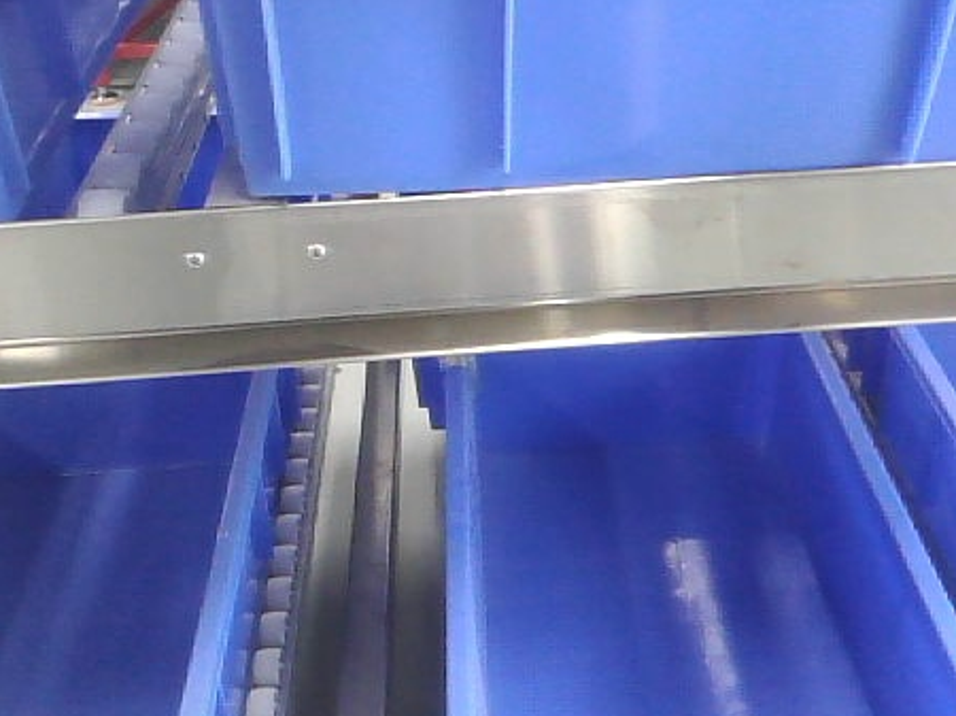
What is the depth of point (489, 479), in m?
1.07
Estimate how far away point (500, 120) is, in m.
0.48
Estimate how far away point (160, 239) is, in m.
0.48
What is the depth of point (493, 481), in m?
1.06
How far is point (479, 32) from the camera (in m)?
0.45
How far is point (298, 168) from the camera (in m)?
0.48
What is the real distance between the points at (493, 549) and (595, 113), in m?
0.63
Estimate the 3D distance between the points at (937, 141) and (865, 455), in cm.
43.7
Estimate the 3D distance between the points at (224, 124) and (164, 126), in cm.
16.4
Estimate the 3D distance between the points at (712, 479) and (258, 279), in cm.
67.6
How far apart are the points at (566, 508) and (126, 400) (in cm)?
44.1
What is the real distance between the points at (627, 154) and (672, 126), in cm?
2.5
